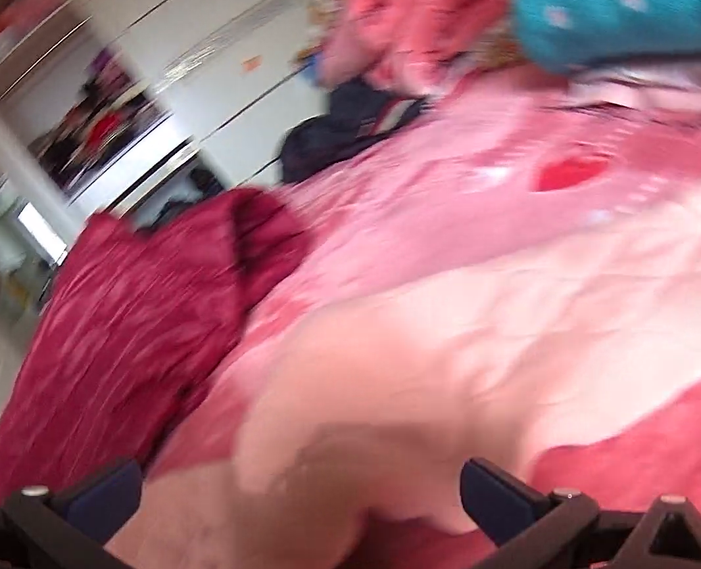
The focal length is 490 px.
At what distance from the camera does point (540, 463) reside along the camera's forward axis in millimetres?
184

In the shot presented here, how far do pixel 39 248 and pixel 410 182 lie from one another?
129.64 inches

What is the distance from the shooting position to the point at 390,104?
39.39 inches

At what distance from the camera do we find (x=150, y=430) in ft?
1.285

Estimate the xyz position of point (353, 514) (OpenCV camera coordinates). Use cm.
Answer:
(0.2, 9.5, 18.9)

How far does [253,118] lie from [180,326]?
6.635ft

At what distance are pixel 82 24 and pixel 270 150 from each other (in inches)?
52.46

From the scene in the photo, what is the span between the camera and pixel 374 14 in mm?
922

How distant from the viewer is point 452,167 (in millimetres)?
537

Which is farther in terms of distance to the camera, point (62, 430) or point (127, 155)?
point (127, 155)

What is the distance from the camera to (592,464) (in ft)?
0.551

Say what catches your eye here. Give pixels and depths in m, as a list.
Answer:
- pink garment (503, 347): 0.210 m
- red jacket (148, 334): 0.493 m

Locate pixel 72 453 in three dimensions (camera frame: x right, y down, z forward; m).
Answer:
(-0.285, 0.169, 0.422)

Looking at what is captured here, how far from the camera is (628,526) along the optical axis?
7.1 centimetres

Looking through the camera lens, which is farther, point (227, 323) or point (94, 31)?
point (94, 31)

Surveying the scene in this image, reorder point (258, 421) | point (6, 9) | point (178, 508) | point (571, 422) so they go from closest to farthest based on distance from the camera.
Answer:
point (571, 422)
point (258, 421)
point (178, 508)
point (6, 9)

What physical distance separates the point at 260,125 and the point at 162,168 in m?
0.540

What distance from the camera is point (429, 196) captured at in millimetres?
513
